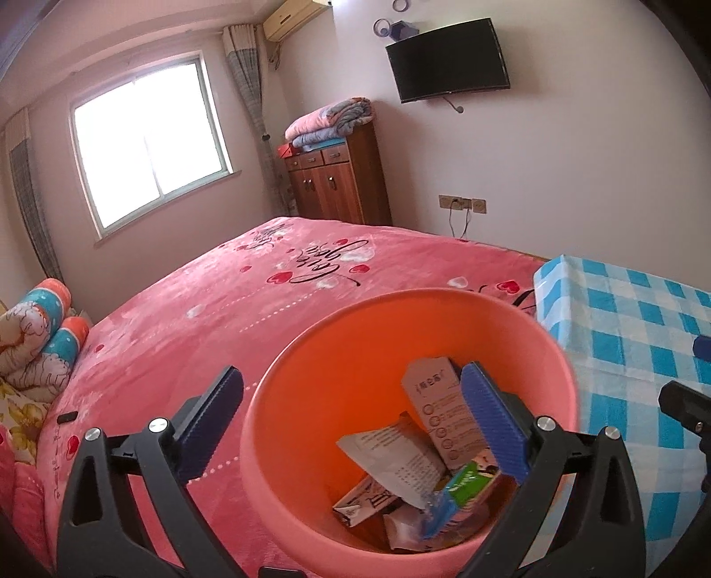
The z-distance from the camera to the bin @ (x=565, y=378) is 11.5 centimetres.
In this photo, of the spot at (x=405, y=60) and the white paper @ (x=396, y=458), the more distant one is the spot at (x=405, y=60).
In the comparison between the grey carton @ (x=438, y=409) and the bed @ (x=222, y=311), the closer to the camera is the grey carton.
